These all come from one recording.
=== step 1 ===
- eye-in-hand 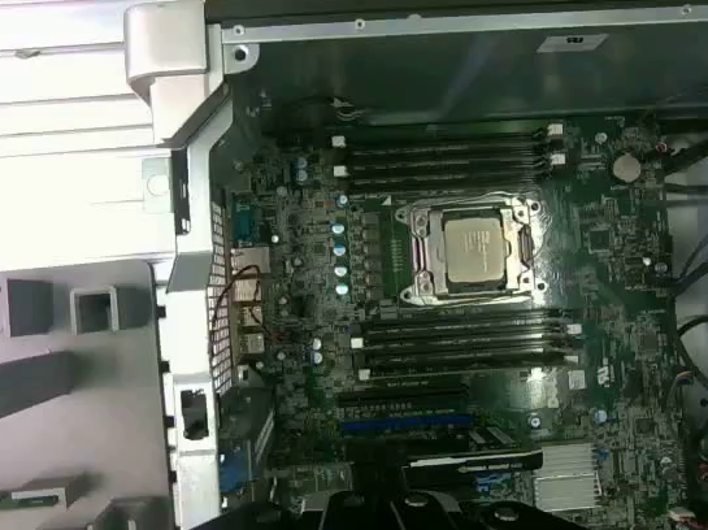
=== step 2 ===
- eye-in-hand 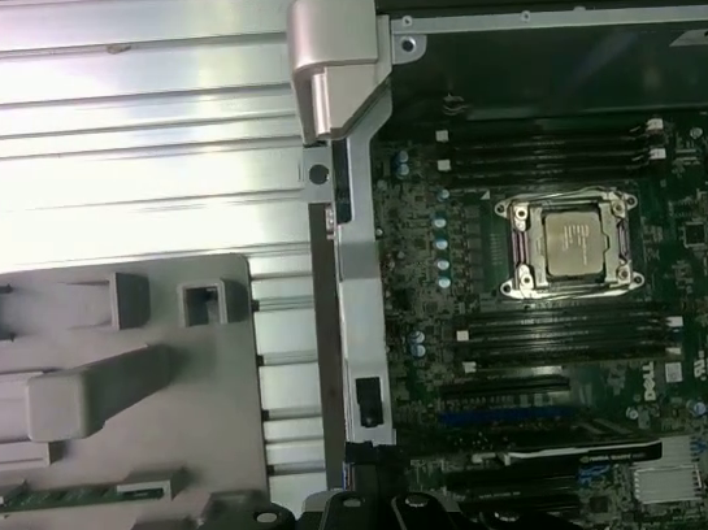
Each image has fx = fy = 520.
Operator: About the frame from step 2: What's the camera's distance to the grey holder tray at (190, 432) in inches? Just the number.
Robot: 14.1
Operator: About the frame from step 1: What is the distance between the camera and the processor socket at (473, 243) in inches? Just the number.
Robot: 14.0
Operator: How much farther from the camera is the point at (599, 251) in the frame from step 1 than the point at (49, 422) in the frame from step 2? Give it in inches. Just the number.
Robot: 5.7
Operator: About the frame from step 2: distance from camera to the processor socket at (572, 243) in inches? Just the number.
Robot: 14.1
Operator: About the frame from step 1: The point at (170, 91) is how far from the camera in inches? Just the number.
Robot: 8.3
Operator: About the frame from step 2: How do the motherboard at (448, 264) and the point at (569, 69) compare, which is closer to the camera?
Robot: point at (569, 69)
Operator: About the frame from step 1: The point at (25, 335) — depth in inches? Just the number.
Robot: 14.0
